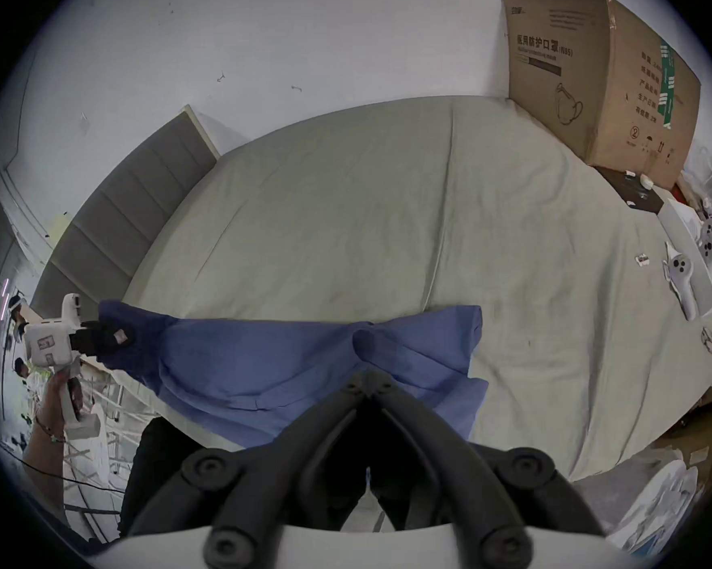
Please report how much more distance separates the camera from the surface at x=292, y=206 than from the surface at x=442, y=199.
1) 5.0 cm
2) 10.6 cm
-> 2
How far back from the lens is the surface at x=376, y=176?
1) 9.1 cm
2) 43.7 cm
3) 19.9 cm
4) 4.2 cm
-> 2
Of the two, the surface at x=240, y=430 and the surface at x=418, y=433, which one is farther back?
1) the surface at x=418, y=433
2) the surface at x=240, y=430
-> 2
Which one is closer to the lens, the surface at x=259, y=329 or the surface at x=396, y=182, in this image?
1) the surface at x=396, y=182
2) the surface at x=259, y=329
-> 2
